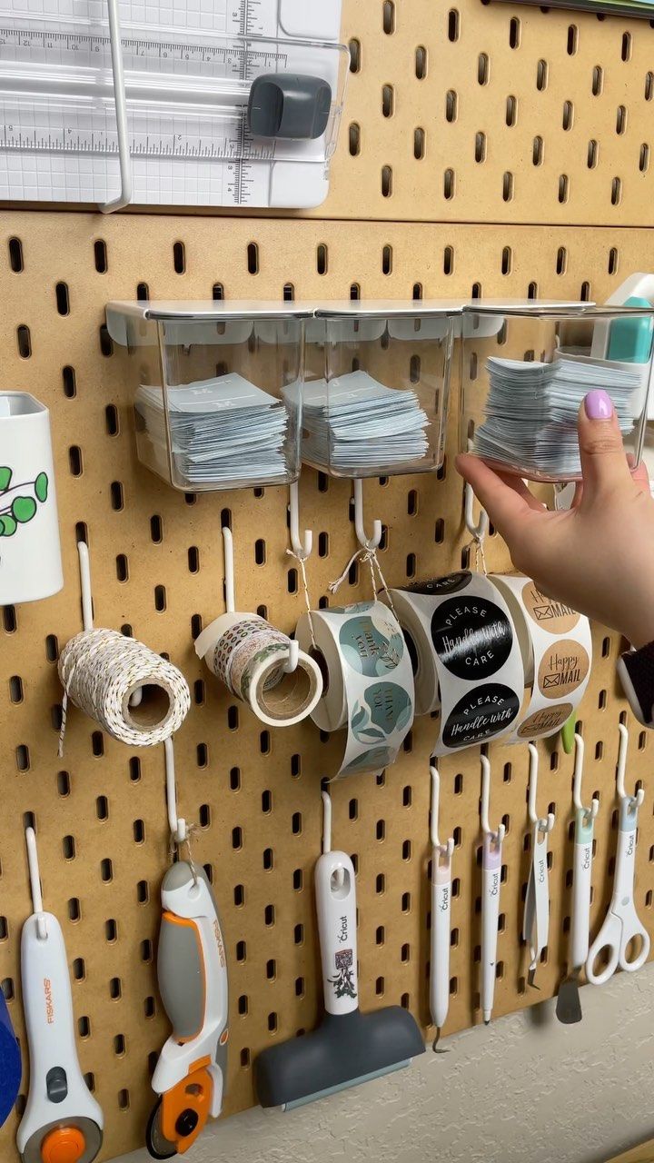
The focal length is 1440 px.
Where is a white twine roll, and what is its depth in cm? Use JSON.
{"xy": [118, 681], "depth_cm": 65.7}
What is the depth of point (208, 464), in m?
0.664
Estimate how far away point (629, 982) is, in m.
0.998
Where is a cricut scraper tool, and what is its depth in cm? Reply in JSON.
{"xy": [343, 1018], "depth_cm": 83.7}
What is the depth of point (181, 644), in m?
0.752
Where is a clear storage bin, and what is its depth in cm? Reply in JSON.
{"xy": [214, 390], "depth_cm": 66.5}
